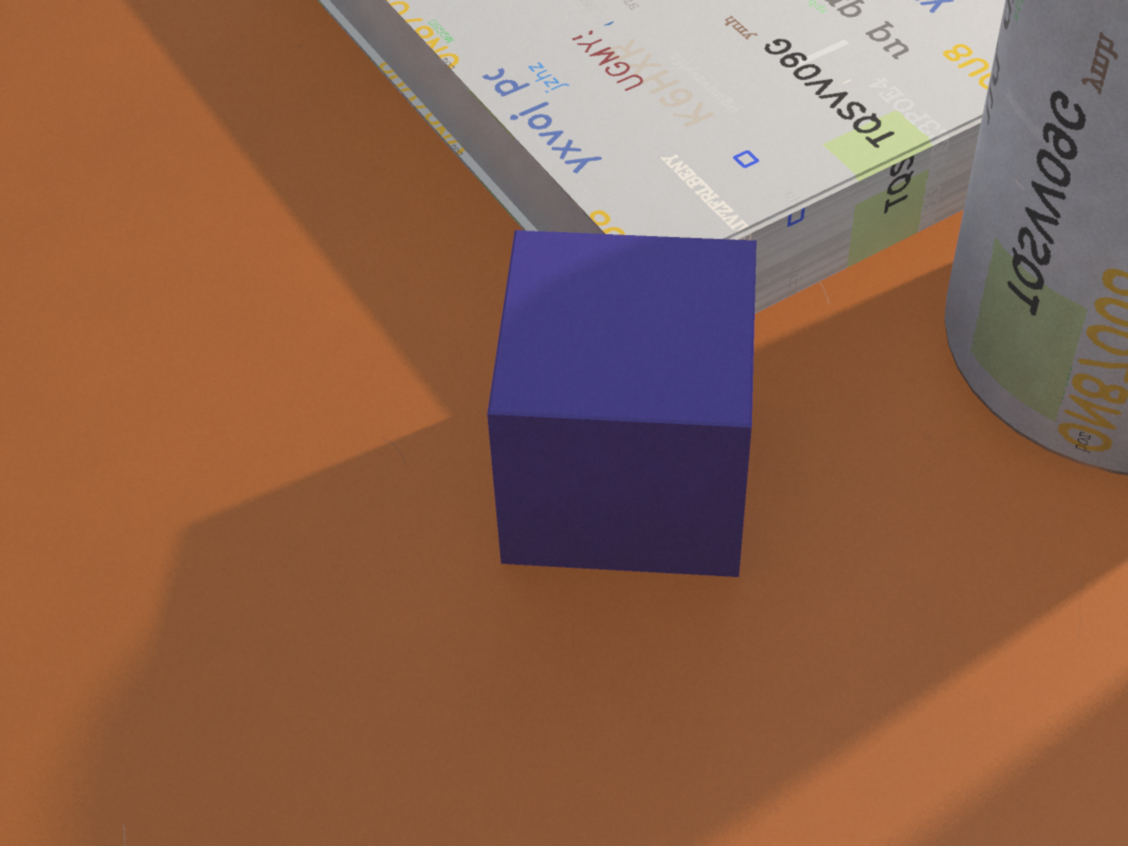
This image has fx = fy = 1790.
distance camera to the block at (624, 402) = 29.7 centimeters
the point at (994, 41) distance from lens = 38.3 centimeters
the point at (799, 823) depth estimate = 29.5 centimeters
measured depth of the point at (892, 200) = 36.9 centimeters
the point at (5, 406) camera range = 35.8 centimeters
